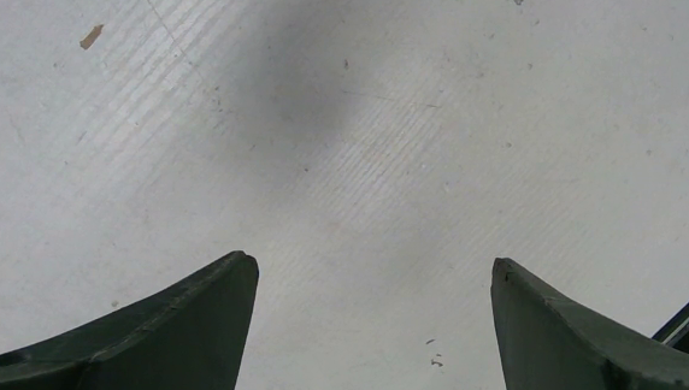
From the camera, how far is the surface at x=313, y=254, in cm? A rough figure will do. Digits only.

27

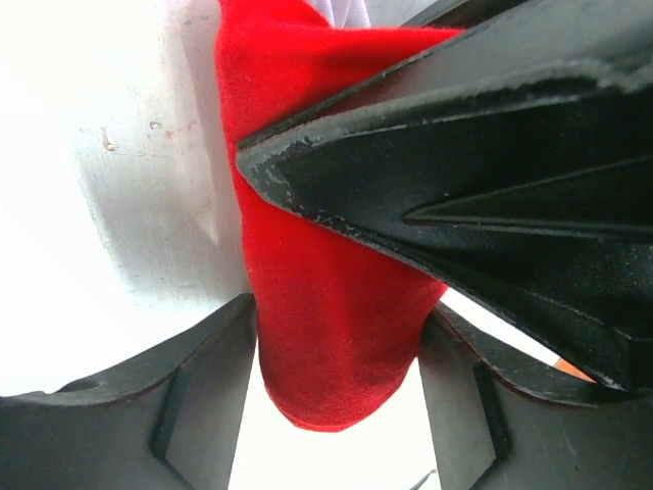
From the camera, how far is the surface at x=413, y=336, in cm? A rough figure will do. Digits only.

12

